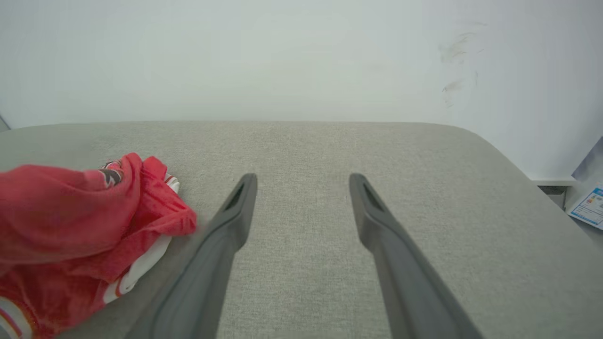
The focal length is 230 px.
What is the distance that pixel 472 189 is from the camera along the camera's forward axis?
29.5cm

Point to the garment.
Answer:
(70, 221)

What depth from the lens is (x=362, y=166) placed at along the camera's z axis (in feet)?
1.071

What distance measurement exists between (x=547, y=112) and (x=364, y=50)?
54.1cm

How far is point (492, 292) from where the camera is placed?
0.627 ft

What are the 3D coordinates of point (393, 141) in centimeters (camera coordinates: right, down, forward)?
(15.6, -4.3, 39.0)

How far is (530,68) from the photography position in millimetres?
536

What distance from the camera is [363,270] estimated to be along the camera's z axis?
0.681 feet

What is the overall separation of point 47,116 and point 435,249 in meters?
1.084

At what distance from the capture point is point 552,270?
20.6cm

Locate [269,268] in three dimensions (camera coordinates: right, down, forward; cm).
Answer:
(-2.8, 9.3, 20.9)

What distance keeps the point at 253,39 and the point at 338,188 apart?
44.2cm

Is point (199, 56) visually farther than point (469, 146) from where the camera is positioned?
Yes

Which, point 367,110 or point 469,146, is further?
point 367,110

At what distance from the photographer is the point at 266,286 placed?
198 mm

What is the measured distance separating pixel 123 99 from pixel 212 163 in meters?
0.529

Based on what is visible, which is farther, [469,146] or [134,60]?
[134,60]

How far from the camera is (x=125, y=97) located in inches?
25.28
